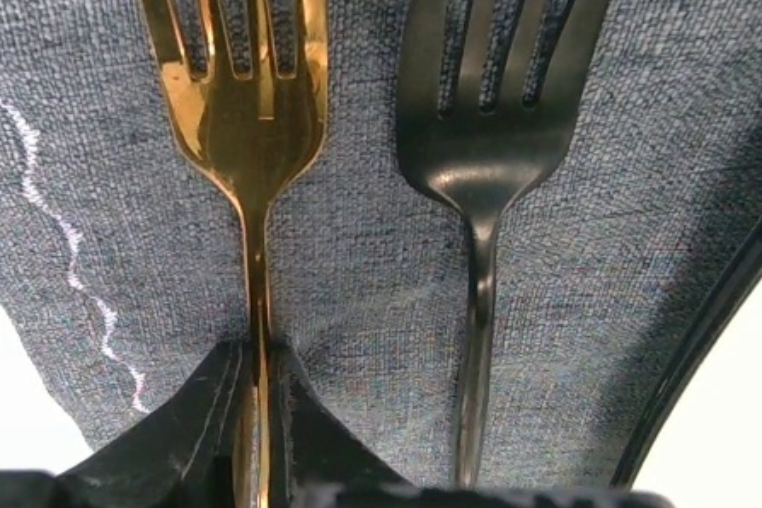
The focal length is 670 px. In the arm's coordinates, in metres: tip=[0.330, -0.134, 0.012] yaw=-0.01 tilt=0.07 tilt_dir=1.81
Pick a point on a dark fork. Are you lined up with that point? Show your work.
Dark fork: at (473, 157)
Spot straight below the gripper: (261, 355)
Gap right in the image ≈ 0.034 m
Gap up in the image ≈ 0.058 m
Image right, in the arm's axes = (cos(yaw), sin(yaw)) = (cos(-0.01), sin(-0.01)) = (1.000, -0.010)
Image up, in the arm's axes = (-sin(yaw), cos(yaw)) = (0.010, 1.000)
Move = gap right * image right + gap up * image up = 0.034 * (1.000, -0.010) + 0.058 * (0.010, 1.000) = (0.035, 0.058) m
Target = tip + move = (0.330, -0.134) + (0.035, 0.058) = (0.365, -0.076) m
Distance to move = sqrt(0.035^2 + 0.058^2) = 0.068 m
Lined up (within 0.02 m)? 0.068 >= 0.02, so no
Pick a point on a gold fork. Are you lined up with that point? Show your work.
Gold fork: at (246, 127)
Spot straight below the gripper: (261, 355)
Gap right in the image ≈ -0.001 m
Gap up in the image ≈ 0.063 m
Image right, in the arm's axes = (cos(yaw), sin(yaw)) = (cos(-0.01), sin(-0.01)) = (1.000, -0.010)
Image up, in the arm's axes = (-sin(yaw), cos(yaw)) = (0.010, 1.000)
Move = gap right * image right + gap up * image up = -0.001 * (1.000, -0.010) + 0.063 * (0.010, 1.000) = (0.000, 0.063) m
Target = tip + move = (0.330, -0.134) + (0.000, 0.063) = (0.330, -0.071) m
Distance to move = sqrt(0.000^2 + 0.063^2) = 0.063 m
Lined up (within 0.02 m)? 0.063 >= 0.02, so no
